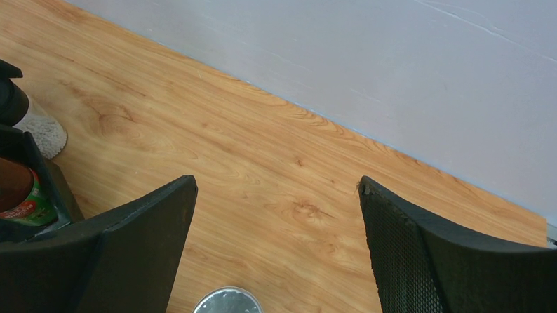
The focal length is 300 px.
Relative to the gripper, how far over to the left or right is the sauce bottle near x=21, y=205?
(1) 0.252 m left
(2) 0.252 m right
1
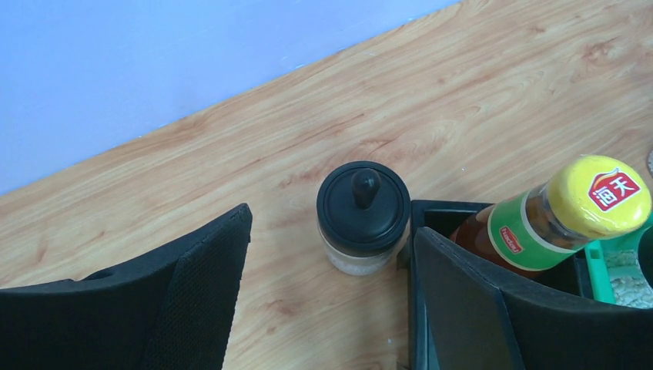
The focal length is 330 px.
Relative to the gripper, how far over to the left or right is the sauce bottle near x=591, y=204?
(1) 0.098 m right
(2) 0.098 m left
1
